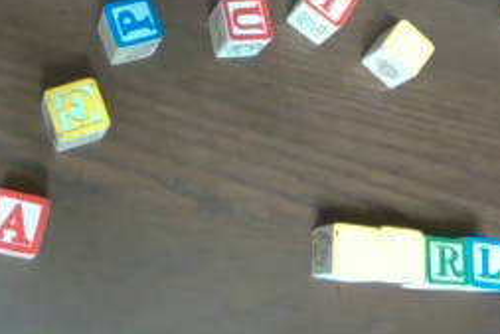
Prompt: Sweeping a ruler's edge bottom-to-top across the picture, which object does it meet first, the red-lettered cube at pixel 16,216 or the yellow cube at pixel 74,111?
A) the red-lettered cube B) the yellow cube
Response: A

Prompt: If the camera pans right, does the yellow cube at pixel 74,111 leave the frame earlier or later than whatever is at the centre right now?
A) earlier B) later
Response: A

